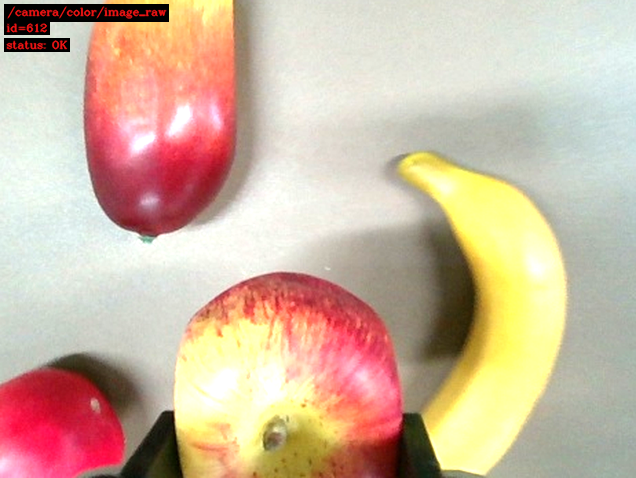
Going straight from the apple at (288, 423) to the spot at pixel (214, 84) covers 14.7 centimeters.
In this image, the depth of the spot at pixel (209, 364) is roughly 13.6 centimeters.
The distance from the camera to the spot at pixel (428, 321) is 27.8 centimeters.
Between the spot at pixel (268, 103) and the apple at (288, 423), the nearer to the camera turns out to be the apple at (288, 423).
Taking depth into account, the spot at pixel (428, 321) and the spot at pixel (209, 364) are 16.7 centimeters apart.
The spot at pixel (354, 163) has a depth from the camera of 26.9 centimeters.
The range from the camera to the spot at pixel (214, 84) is 22.4 centimeters.
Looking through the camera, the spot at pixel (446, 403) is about 25.5 centimeters away.
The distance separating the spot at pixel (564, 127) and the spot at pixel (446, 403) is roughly 14.7 centimeters.
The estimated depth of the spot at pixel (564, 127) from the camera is 26.2 centimeters.
